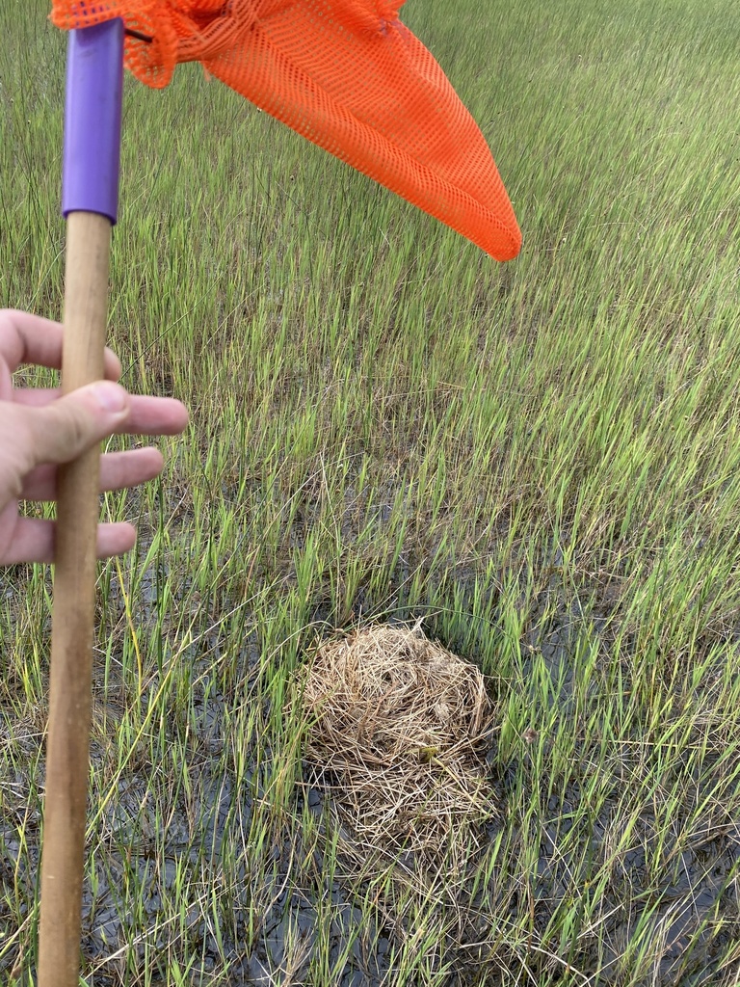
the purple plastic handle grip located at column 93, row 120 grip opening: 2.8 centimeters
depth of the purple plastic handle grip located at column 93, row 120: 44.7 centimeters
